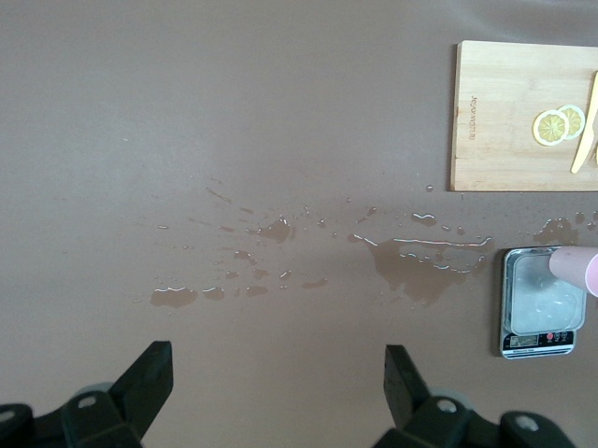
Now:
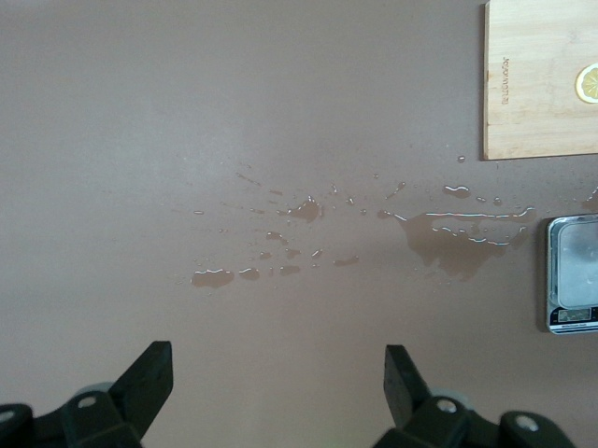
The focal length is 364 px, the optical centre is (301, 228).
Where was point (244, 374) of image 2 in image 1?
[202, 399]
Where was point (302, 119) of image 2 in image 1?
[278, 138]
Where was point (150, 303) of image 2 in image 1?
[102, 322]
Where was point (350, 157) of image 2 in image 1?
[324, 179]
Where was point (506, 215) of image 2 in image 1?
[468, 244]
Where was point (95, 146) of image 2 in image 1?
[50, 148]
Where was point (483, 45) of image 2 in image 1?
[454, 82]
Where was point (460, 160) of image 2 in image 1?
[428, 189]
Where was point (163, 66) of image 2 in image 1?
[133, 71]
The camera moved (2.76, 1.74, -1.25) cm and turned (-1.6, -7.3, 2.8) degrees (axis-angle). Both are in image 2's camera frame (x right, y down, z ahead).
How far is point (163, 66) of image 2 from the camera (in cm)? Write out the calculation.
In image 1: (133, 71)
Lens distortion: small
Corrected for the turn = (133, 71) rotated by (1.6, 7.3, -2.8) degrees = (178, 74)
Shift in x = 178 − 163 = 15 px
Pixels from centre = 178 − 301 = -123 px
Depth = (focal length × move right − pixels from centre × move ahead) / shift = (364 × 2.76 − (-123) × (-1.25)) / 15 = (1004.64 − 153.75) / 15 = 850.89 / 15 = 56.7 cm
